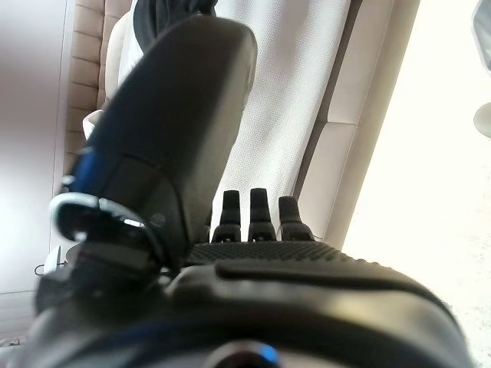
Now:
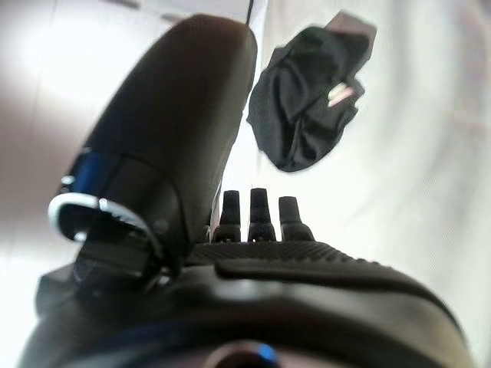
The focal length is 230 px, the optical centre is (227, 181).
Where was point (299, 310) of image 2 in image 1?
on the gripper
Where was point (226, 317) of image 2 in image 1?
on the gripper
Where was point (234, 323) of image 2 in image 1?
on the gripper
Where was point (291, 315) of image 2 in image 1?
on the gripper
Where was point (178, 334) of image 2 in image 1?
on the gripper
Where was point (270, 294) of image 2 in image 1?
on the gripper
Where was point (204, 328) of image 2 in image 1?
on the gripper
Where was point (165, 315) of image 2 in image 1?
on the gripper
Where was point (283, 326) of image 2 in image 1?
on the gripper
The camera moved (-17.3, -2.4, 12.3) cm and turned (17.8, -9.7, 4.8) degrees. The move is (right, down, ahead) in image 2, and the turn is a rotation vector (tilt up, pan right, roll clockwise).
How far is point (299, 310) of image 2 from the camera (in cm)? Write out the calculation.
Match in image 1: it moves with the camera, so can't triangulate
Estimated depth ≈ 4.8 cm
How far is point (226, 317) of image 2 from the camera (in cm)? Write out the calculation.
Match in image 1: it moves with the camera, so can't triangulate
Estimated depth ≈ 4.7 cm
